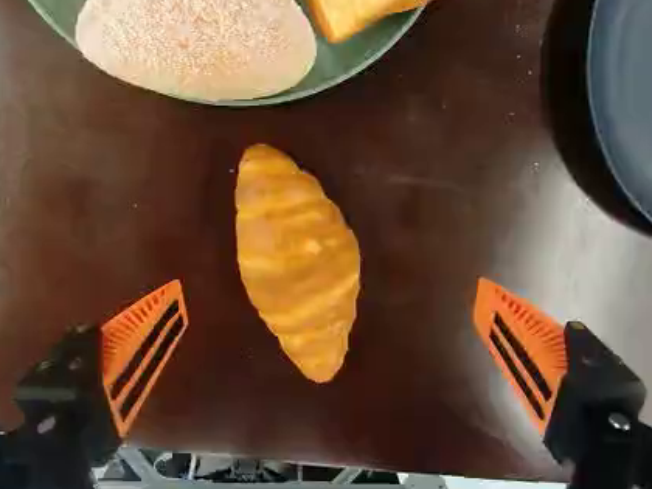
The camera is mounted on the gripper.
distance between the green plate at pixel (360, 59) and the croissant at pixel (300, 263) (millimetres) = 122
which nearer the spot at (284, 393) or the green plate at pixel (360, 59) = green plate at pixel (360, 59)
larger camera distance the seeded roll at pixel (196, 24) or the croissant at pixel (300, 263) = croissant
